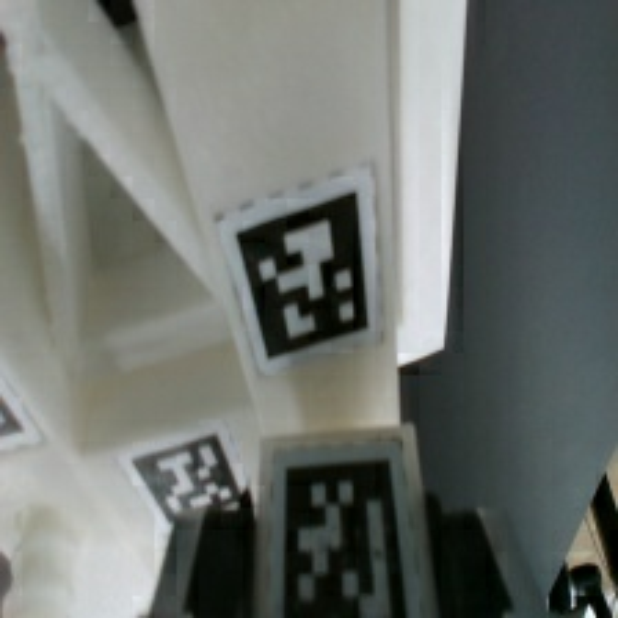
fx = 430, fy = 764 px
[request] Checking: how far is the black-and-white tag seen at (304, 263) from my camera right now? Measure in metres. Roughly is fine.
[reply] 0.07
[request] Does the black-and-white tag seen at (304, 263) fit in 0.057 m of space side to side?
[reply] yes
